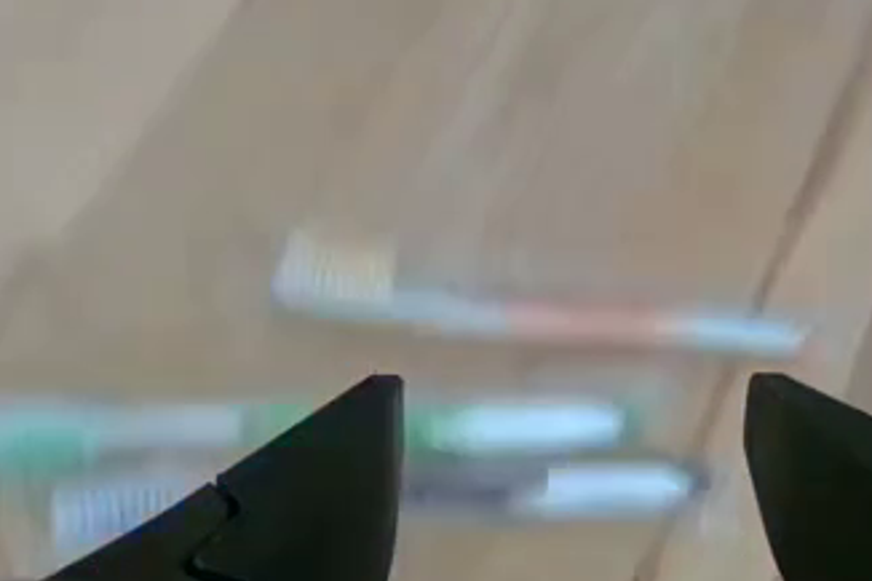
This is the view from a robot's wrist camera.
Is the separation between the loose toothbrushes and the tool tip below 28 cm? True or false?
True.

